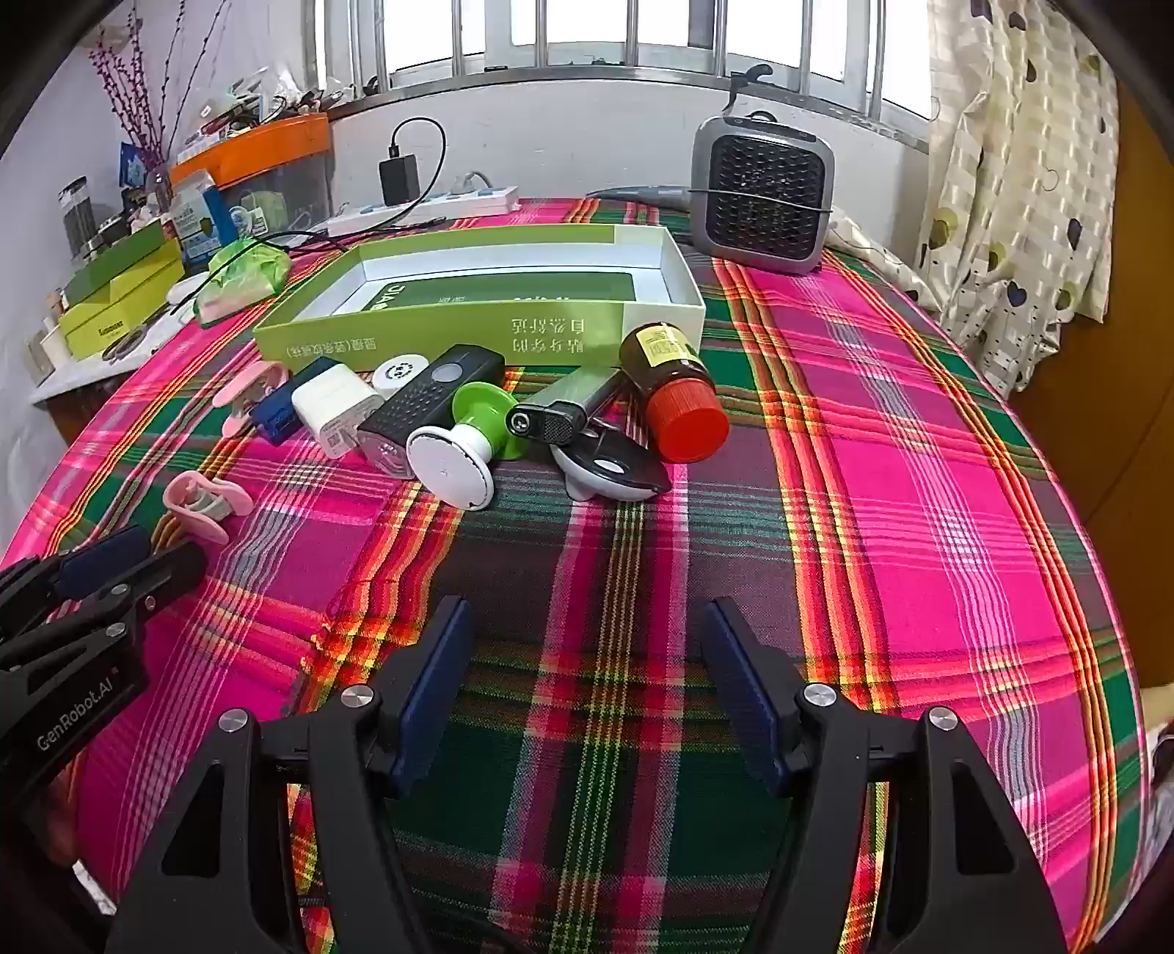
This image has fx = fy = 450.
<question>Which half of the frame is the worse place to drop a tool that must not touch the grey fan heater, right or left?</question>
<answer>Right.</answer>
<question>When painting this scene from back to front, would the brown red-capped bottle at (679, 388) be painted after the grey fan heater?</question>
<answer>Yes.</answer>
<question>On a centred gripper, which side is a bumper pad against the grey fan heater least needed, right or left?</question>
<answer>Left.</answer>
<question>Rotating the picture 90 degrees counterclockwise, which would sit farther right, the grey fan heater or the brown red-capped bottle at (679, 388)?</question>
<answer>The brown red-capped bottle.</answer>
